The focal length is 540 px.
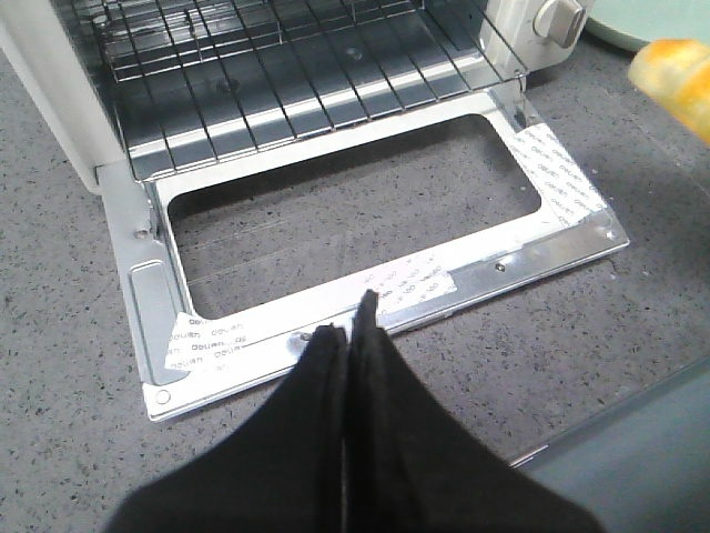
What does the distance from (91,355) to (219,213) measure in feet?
0.383

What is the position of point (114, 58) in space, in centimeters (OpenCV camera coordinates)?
(-17.0, -13.0, 38.8)

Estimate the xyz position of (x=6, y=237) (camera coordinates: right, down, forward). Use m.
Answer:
(-0.227, -0.003, 0.355)

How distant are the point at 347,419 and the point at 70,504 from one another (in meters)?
0.238

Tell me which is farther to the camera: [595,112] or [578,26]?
[595,112]

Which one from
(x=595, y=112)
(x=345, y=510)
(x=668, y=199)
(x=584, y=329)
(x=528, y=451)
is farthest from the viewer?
(x=595, y=112)

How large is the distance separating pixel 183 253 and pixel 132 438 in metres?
0.115

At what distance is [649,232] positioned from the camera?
37.2 centimetres

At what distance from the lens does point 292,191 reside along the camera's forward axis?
382 mm

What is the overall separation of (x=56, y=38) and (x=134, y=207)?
10.0 cm

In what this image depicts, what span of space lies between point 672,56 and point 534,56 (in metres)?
0.125

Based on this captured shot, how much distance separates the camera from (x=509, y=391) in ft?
1.016

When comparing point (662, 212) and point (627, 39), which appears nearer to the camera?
point (662, 212)

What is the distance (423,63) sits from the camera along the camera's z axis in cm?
39.7

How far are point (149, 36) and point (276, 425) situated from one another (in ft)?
1.295

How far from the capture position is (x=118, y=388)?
304 mm

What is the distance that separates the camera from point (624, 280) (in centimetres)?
35.1

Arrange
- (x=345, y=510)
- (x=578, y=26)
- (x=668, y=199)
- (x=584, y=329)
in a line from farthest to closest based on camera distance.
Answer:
(x=668, y=199)
(x=578, y=26)
(x=584, y=329)
(x=345, y=510)

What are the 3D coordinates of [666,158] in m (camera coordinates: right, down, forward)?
(0.231, -0.062, 0.409)

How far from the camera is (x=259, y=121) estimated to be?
36.0cm

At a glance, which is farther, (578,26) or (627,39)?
(627,39)

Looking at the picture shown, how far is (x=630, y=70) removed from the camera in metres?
0.307

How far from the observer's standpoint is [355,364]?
11.4 cm
